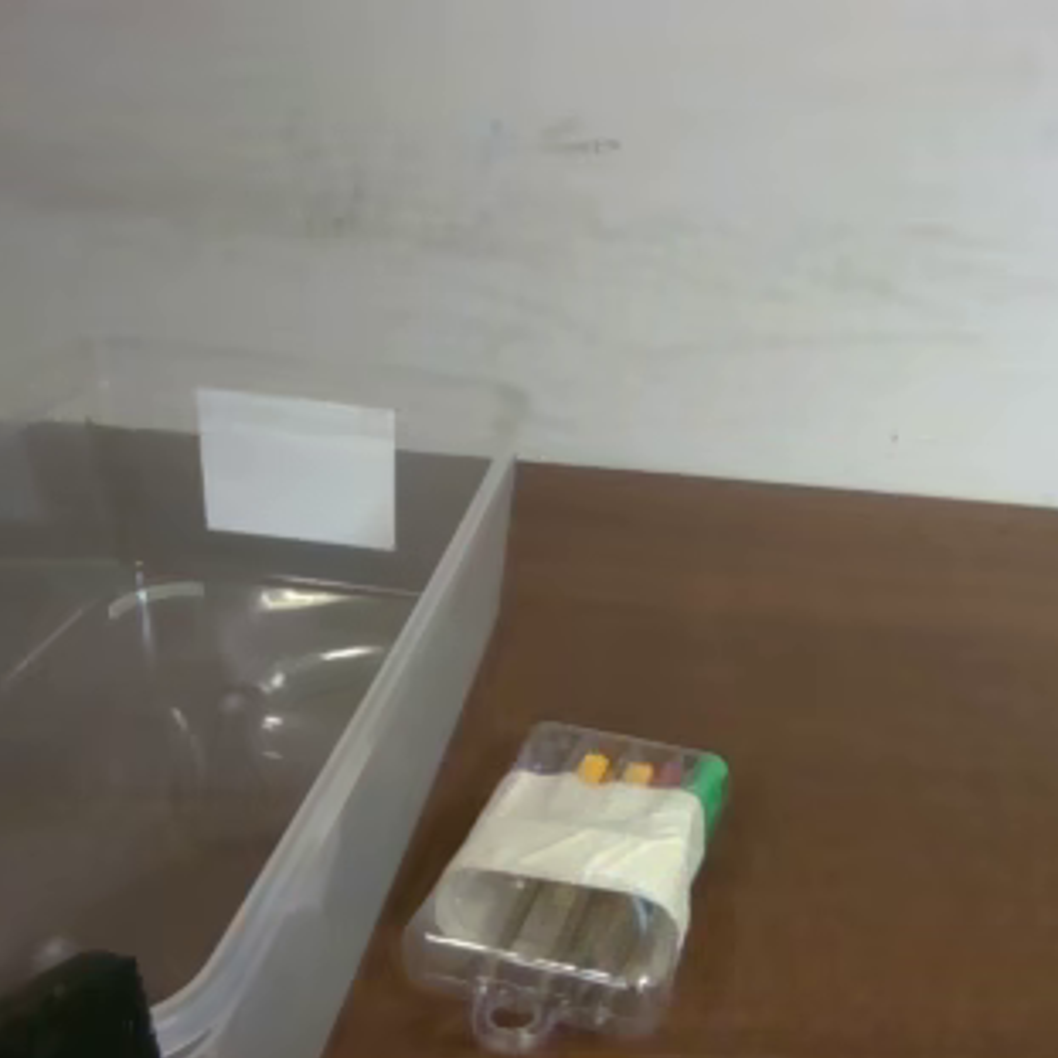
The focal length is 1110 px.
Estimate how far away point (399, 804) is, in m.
0.316
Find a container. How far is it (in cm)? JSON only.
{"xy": [549, 930], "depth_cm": 31.9}
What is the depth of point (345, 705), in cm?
41.5
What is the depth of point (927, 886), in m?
0.362
